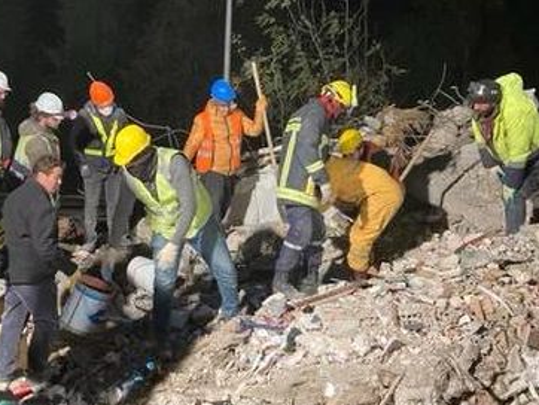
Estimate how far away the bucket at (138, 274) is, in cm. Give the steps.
Opposite edges: (140, 255), (140, 291)
Actual size ≈ 33.2 cm
Apparent size = 291 - 255 = 36 px
Focal length ≈ 750 px
Distance from the camera = focal length * actual size / apparent size = 750 * 33.2 / 36 = 691.7 cm
